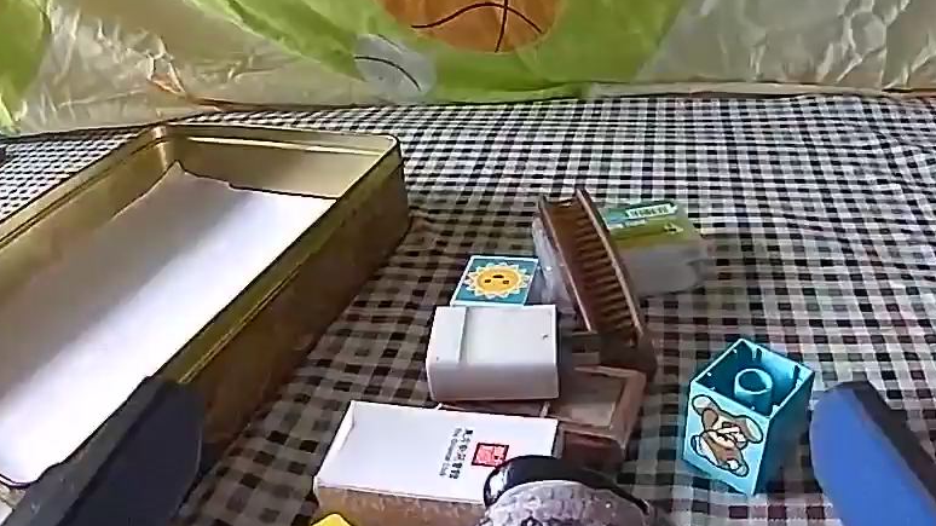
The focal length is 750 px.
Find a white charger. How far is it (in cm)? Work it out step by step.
Location: (484, 350)
Edges: (427, 354), (556, 352)
Apparent span = sqrt((556 - 427)^2 + (354 - 352)^2) = 129 px
True span ≈ 4.6 cm
Depth = focal length * true span / apparent span = 750 * 4.6 / 129 = 26.7 cm
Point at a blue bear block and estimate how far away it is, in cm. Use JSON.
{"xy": [746, 409], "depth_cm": 21.4}
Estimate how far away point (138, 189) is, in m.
0.458
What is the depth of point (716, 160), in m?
0.469
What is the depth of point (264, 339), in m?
0.293
